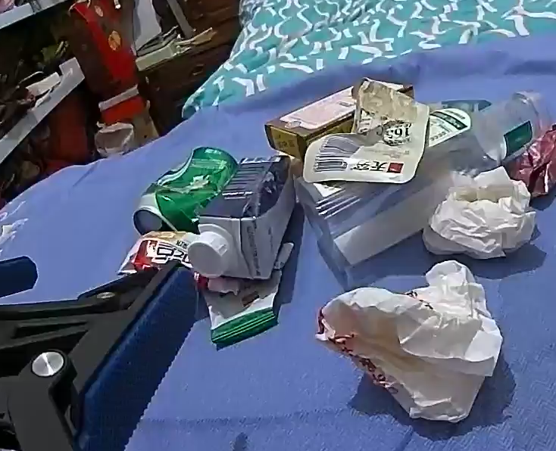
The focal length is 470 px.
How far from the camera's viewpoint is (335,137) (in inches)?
12.26

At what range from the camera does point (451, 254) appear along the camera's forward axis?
285 mm

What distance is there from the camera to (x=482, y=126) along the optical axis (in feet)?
0.97

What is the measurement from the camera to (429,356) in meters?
0.19

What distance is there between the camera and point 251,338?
29.6 cm

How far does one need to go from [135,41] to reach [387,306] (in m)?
2.36

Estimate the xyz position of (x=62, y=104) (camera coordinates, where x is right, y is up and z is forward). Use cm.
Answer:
(-96.4, 47.1, 184.1)

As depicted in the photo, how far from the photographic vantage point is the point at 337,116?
0.36 m

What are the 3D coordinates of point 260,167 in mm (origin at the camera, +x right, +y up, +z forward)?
(-14, 46, 371)

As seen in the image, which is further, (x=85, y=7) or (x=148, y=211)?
(x=85, y=7)

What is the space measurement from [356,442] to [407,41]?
0.73m

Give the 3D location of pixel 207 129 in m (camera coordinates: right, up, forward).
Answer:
(-0.103, 0.132, 0.651)

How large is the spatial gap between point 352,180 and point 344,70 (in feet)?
1.14

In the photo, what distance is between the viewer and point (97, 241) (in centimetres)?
49.1

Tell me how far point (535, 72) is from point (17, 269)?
54.4 cm

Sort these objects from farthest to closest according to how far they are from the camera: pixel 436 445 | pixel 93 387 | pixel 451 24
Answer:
pixel 451 24, pixel 436 445, pixel 93 387

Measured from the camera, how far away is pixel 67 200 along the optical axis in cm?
64.1

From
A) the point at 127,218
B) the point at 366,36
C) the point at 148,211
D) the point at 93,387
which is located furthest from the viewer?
the point at 366,36

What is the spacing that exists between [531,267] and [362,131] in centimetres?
14.2

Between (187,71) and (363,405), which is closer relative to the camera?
(363,405)

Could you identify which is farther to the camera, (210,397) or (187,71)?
(187,71)

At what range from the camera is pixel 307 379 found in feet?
0.84

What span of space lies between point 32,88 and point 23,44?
27.3 centimetres
